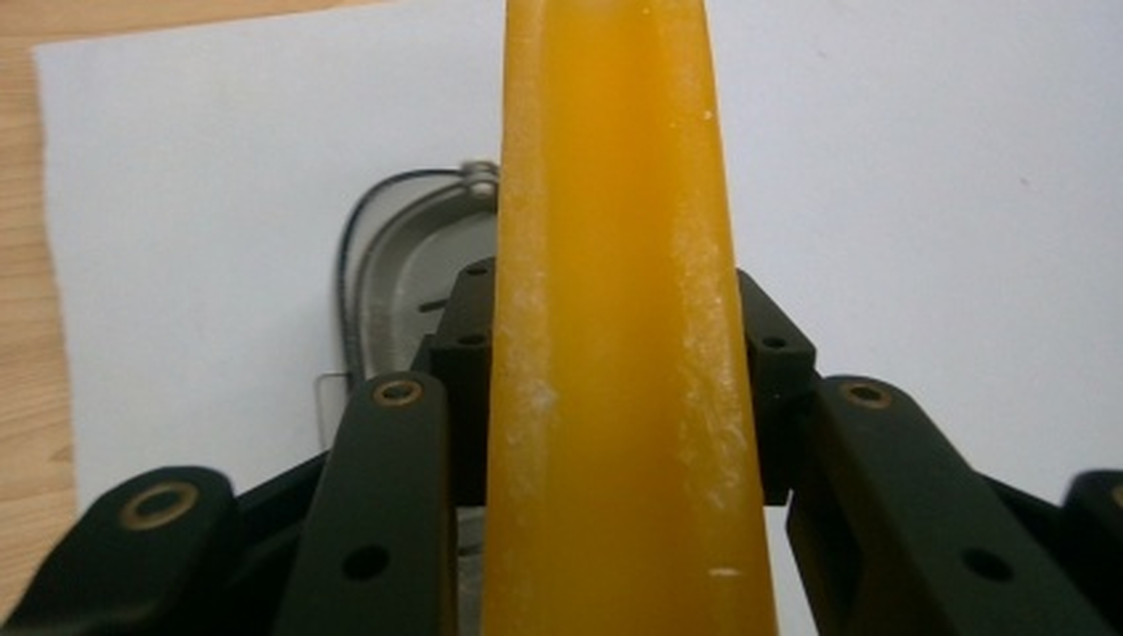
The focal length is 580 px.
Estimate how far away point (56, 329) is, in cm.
17.4
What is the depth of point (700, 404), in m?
0.072
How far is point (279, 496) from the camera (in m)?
0.071
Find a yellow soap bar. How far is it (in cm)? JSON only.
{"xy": [626, 552], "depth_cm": 6.7}
